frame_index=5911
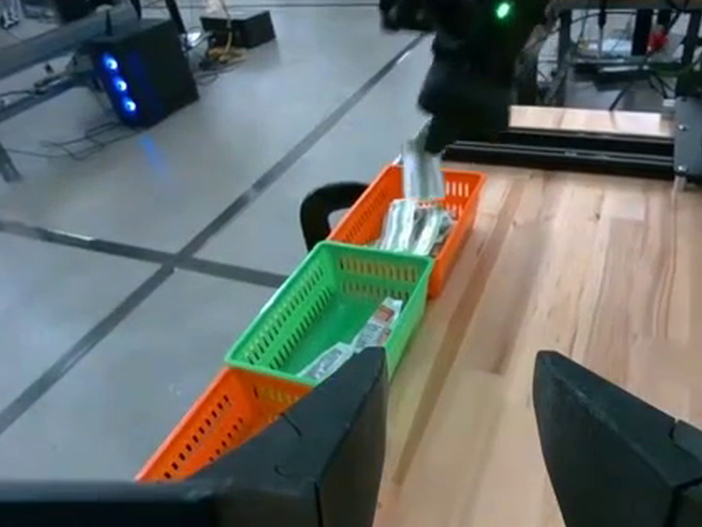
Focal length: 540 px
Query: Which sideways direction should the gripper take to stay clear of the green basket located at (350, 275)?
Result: Right
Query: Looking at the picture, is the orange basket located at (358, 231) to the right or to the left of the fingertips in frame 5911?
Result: Left
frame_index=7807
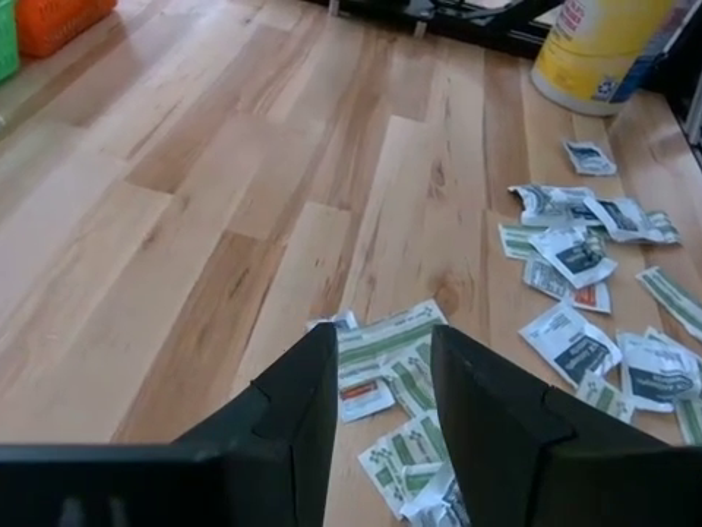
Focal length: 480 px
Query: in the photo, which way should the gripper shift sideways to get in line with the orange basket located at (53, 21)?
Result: Left
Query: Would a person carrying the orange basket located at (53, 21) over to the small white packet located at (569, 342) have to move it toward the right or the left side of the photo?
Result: Right
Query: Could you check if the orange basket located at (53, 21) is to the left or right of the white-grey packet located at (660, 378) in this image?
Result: Left
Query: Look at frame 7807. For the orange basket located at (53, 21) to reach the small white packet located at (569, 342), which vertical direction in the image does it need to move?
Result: Down
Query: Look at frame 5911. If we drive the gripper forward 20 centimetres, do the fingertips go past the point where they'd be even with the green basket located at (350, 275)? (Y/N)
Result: N
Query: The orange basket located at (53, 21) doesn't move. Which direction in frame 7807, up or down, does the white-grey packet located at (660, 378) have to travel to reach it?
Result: Up
